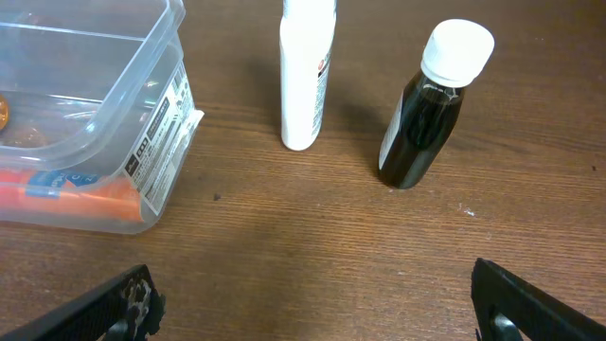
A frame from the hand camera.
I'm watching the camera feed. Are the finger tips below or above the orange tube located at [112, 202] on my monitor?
Below

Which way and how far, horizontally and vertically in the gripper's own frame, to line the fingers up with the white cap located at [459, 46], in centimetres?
Right by 7.7 centimetres, up by 6.4 centimetres

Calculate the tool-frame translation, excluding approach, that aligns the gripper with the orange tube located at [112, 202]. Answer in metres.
Left by 0.115 metres, down by 0.024 metres

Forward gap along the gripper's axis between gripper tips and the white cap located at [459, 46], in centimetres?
8.9 centimetres

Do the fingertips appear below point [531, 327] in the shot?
No

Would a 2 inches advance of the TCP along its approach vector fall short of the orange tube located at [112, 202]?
Yes

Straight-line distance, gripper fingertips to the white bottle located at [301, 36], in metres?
0.131 metres

